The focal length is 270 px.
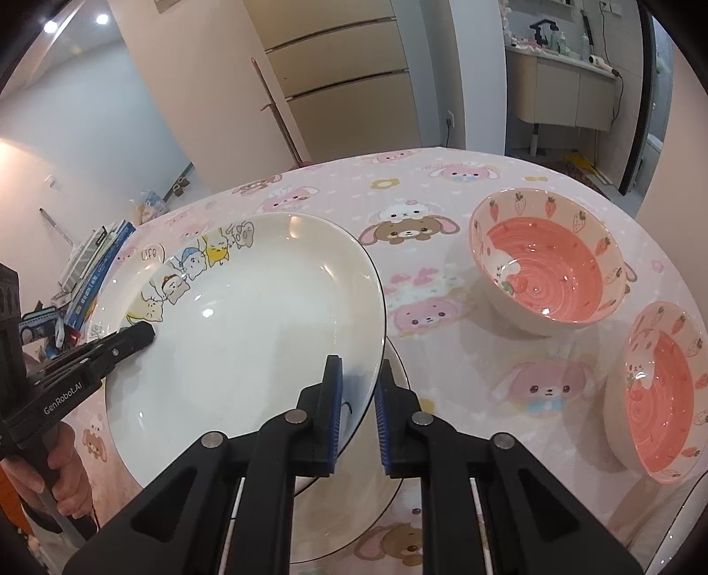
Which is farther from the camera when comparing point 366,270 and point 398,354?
point 398,354

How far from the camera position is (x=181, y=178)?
9.065 ft

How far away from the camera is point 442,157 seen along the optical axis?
32.9cm

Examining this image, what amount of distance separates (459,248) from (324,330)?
0.151m

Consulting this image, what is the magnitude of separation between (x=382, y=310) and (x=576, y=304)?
163 mm

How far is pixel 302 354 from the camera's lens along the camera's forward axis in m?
0.155

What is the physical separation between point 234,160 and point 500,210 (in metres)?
1.853

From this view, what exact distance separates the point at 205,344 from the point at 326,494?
13.4cm

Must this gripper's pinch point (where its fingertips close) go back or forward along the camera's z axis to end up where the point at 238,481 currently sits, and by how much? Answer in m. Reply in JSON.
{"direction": "back", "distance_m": 0.069}

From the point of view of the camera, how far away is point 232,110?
49.24 inches

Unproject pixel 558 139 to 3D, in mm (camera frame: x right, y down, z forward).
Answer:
(1538, -1166, 1337)

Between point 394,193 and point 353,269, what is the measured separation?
18.5cm

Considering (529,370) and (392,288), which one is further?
(392,288)

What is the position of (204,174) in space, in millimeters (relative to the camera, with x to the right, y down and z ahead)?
(-1072, -881, 1619)

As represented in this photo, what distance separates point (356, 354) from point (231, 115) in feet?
5.842

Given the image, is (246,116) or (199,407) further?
(246,116)

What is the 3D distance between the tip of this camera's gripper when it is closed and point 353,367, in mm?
7

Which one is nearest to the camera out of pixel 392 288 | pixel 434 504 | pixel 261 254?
pixel 434 504

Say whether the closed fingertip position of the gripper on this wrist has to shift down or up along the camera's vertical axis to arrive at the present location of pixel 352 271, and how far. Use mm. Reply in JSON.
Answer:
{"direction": "up", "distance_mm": 50}

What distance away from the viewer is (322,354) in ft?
0.493

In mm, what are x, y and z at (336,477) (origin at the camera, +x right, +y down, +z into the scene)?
(-10, 113, 141)

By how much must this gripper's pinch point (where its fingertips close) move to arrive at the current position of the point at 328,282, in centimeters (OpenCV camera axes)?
(-1.6, -4.5, 3.9)

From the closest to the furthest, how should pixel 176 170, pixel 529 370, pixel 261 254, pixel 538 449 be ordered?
pixel 538 449 → pixel 529 370 → pixel 261 254 → pixel 176 170

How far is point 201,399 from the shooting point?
0.499 ft

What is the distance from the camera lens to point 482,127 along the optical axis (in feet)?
3.450

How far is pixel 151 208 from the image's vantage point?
2175 mm

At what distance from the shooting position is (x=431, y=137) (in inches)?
60.31
